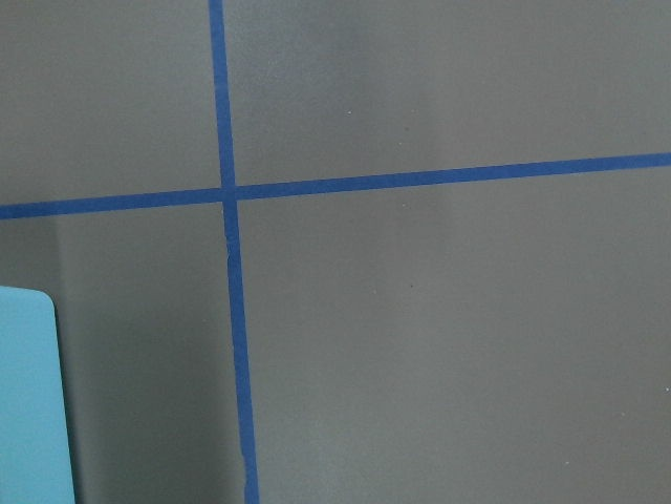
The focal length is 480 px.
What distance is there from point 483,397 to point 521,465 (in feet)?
0.188

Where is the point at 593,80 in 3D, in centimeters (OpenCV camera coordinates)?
(19.9, -13.1, 37.2)

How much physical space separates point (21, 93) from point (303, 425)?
314 mm

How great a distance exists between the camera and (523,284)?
1.188 ft

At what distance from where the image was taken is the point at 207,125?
355 millimetres

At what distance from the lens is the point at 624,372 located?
1.191 ft

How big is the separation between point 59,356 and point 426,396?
0.865 feet

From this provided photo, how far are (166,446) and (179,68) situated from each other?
10.75 inches

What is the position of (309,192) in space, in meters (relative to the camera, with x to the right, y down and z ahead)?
(-0.019, -0.042, 0.357)

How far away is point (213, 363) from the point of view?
347 millimetres

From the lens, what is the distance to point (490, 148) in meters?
0.365

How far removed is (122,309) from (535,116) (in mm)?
338

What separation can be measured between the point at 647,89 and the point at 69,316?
1.526 feet

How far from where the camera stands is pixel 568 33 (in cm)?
37.3

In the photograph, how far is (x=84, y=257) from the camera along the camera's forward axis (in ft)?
1.134

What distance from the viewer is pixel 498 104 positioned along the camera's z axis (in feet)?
1.205

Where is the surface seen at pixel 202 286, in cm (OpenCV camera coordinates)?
(-9.6, 2.6, 34.9)

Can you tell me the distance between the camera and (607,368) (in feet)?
1.189
